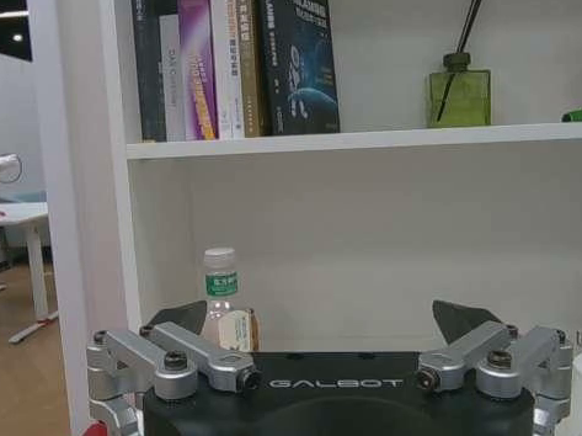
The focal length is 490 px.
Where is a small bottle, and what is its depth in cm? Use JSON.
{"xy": [459, 90], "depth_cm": 74.6}
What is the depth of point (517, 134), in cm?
54.6
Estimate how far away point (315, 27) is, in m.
0.726
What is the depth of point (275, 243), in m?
0.834
